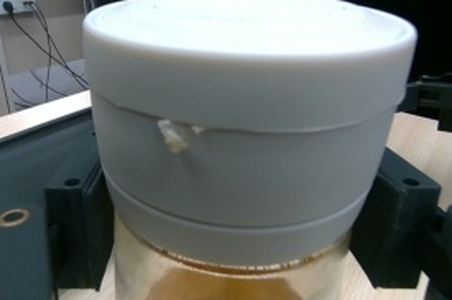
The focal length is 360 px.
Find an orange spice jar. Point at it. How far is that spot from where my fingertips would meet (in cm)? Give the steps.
Where the fingertips would meet: pixel (224, 145), depth ≈ 11.4 cm
Orange spice jar: pixel (240, 171), depth ≈ 4.9 cm
Forward = object depth - fingertip depth = 4.9 - 11.4 = -6.5 cm
Right of the fingertips ≈ -0.3 cm
Down from the fingertips ≈ -0.1 cm
Distance = sqrt(forward^2 + right^2 + down^2) = sqrt((-6.5)^2 + (-0.3)^2 + (-0.1)^2) = 6.5 cm
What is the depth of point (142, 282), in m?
0.068
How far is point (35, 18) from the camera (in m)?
1.608
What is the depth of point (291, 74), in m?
0.044
